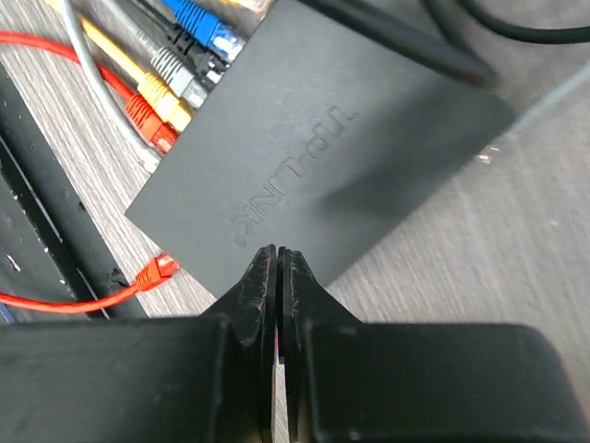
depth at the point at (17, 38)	20.9 centimeters
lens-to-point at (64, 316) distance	27.4 centimeters
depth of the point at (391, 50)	15.5 centimeters
